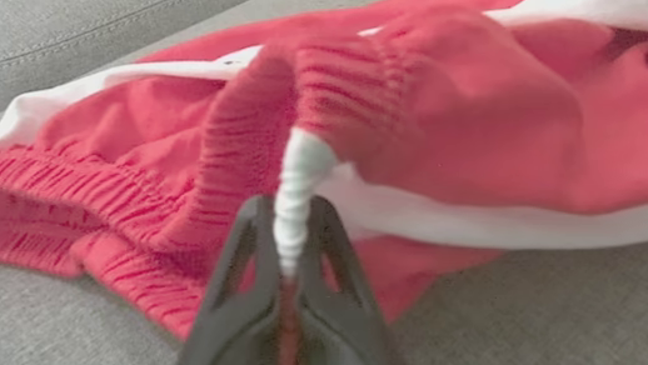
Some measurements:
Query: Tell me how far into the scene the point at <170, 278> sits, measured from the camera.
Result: I'd estimate 148 millimetres.
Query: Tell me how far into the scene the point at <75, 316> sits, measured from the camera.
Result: I'd estimate 168 millimetres.
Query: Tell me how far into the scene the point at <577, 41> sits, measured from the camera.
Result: I'd estimate 199 millimetres.
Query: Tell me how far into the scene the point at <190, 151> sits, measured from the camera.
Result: I'd estimate 169 millimetres.
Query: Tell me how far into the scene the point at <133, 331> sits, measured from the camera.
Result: I'd estimate 162 millimetres.
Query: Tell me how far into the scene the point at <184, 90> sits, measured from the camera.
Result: I'd estimate 204 millimetres.
